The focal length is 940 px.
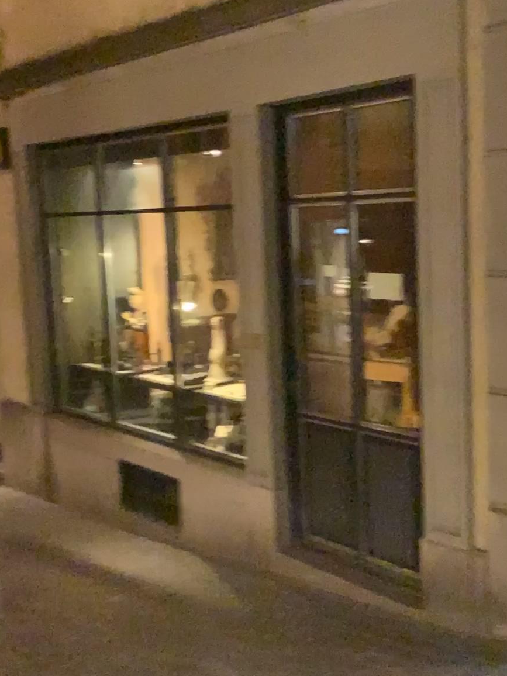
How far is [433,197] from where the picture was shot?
388 centimetres

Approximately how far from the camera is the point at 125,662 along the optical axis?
4.04m

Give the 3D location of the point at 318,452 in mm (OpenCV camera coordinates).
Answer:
(334, 583, 4802)

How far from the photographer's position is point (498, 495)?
12.5ft

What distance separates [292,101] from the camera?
4.53m

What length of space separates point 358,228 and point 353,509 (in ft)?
4.54

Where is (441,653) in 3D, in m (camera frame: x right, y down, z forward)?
(0.76, 1.28, 3.80)

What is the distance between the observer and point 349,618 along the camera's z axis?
14.1 feet

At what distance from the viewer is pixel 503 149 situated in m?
3.62

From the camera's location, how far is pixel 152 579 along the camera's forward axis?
16.5ft

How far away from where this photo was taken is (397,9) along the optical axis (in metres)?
3.90

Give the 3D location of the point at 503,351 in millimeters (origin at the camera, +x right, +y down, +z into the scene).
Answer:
(1003, 53, 3738)

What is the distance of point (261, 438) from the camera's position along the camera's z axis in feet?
16.3
